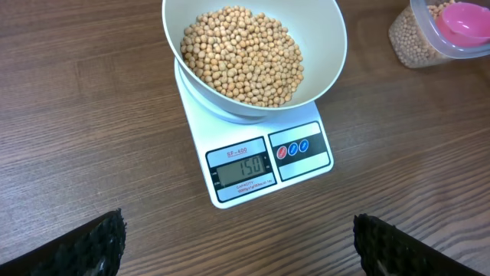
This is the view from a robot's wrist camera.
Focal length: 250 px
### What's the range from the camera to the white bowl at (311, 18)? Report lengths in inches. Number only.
10.4

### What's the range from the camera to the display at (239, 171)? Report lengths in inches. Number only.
10.5

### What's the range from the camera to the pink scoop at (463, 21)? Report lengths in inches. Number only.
14.1

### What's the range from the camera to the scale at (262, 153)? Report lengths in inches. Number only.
10.8

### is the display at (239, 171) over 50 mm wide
no

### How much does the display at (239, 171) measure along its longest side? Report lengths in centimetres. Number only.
5.0

